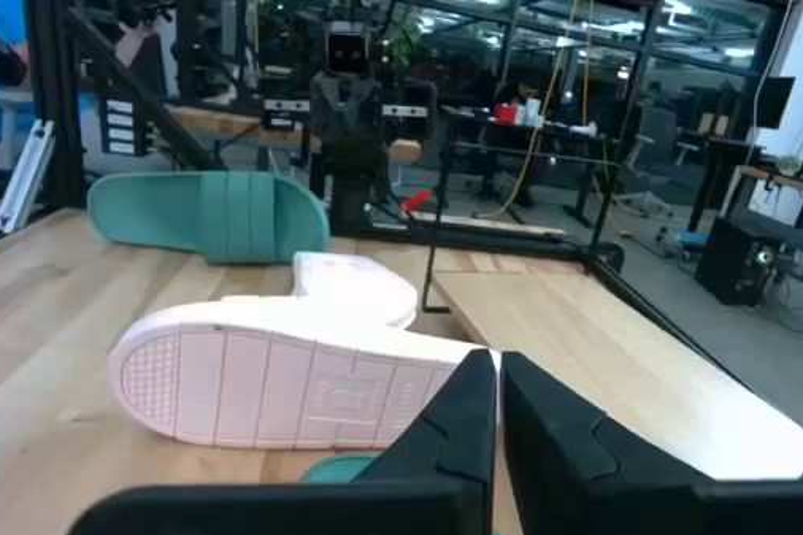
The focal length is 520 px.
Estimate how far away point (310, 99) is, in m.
0.54
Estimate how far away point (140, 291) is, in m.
0.49
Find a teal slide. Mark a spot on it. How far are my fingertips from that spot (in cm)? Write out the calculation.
Where the fingertips would meet: at (509, 370), depth ≈ 10.9 cm
Teal slide: at (242, 216), depth ≈ 56.3 cm
Ahead = object depth - fingertip depth = 56.3 - 10.9 = 45.4 cm
Right of the fingertips ≈ -24.8 cm
Down from the fingertips ≈ -9.1 cm
Straight-line distance = √(ahead² + right² + down²) = √(45.4² + (-24.8)² + (-9.1)²) = 52.5 cm
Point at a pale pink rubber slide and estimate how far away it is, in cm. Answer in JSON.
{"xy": [273, 373], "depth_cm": 30.1}
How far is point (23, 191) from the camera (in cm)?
59.1
